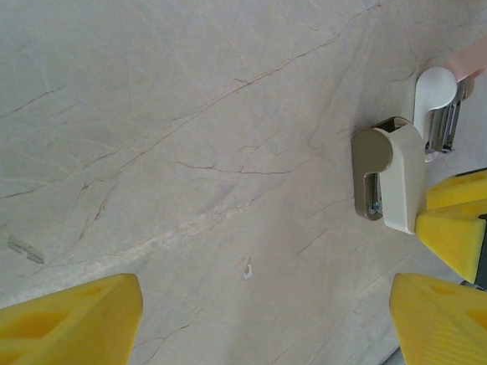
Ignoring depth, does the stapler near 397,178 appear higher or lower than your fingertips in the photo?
higher

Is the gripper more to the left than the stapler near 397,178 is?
yes

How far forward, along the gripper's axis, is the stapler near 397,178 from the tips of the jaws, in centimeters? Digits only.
8.7

